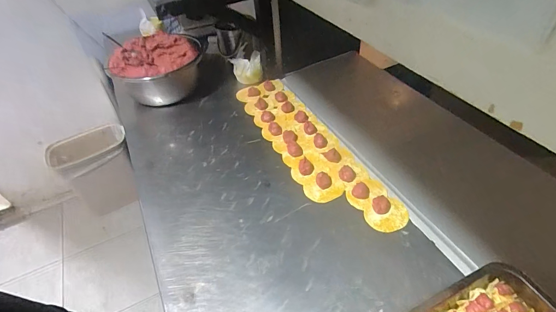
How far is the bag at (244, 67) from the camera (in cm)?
99.2
